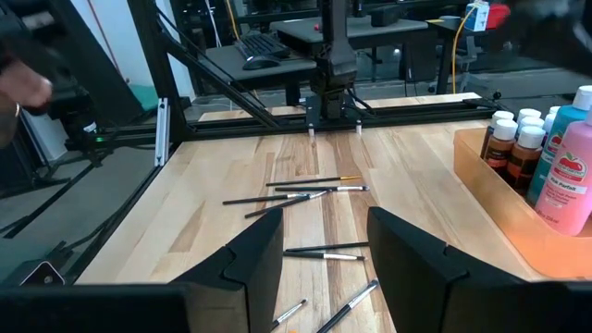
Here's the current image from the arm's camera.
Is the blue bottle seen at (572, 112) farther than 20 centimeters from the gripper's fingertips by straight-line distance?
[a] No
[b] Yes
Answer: b
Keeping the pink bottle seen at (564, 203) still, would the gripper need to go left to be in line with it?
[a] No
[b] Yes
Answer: a
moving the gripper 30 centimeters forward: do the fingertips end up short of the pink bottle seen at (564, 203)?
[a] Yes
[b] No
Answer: b
